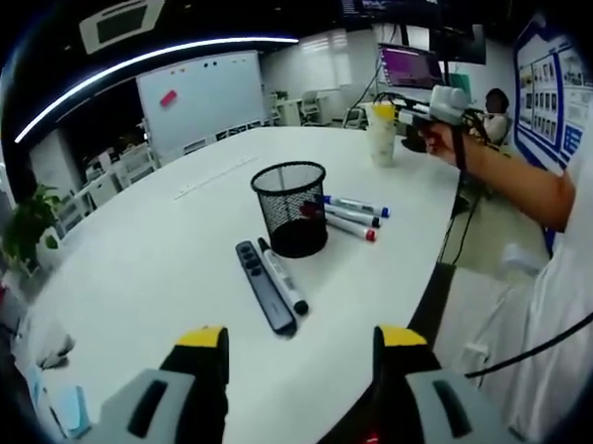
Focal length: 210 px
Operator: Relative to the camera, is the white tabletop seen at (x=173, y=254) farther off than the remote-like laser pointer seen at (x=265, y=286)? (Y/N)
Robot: Y
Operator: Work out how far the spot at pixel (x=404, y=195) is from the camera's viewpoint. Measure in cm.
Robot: 35.1 centimetres
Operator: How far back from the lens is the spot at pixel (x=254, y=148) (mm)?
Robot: 782 millimetres
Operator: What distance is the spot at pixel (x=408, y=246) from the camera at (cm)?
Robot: 24.9 centimetres
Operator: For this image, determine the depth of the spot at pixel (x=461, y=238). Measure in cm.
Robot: 115.7 centimetres
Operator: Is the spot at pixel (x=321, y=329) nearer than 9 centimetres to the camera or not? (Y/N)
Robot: N
